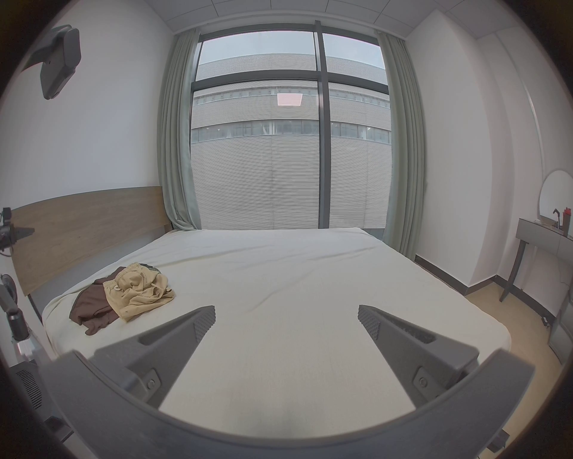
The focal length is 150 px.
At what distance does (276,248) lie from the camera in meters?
1.003

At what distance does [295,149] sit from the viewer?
4.748 ft

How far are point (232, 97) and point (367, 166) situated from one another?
5.185ft

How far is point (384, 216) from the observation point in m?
1.513

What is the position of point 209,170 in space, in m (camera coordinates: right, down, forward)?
(-0.790, -0.606, 1.434)

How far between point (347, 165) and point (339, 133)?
1.109 ft

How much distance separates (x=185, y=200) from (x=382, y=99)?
236.4 centimetres

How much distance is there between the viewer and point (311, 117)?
4.493 ft

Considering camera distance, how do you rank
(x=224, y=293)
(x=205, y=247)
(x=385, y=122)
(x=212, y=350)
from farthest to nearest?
(x=385, y=122) → (x=205, y=247) → (x=224, y=293) → (x=212, y=350)

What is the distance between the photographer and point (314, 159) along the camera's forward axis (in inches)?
58.41

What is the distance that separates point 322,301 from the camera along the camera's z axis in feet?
1.719

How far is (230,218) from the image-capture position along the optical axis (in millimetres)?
1573

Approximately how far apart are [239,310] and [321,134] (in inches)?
62.01

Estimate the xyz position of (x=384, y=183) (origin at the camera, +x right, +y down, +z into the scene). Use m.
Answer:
(1.034, -0.495, 1.437)

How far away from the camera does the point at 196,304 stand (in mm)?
483

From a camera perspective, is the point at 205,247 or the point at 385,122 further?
the point at 385,122

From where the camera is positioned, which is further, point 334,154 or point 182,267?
point 334,154

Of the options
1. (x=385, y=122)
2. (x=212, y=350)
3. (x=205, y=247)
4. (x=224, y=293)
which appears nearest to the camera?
(x=212, y=350)

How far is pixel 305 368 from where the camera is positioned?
286mm

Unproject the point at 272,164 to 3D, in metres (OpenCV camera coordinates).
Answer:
(-0.140, -0.646, 1.471)

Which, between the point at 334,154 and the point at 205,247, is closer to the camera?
the point at 205,247

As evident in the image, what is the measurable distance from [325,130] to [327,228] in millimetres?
956

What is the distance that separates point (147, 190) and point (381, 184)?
229.0 cm
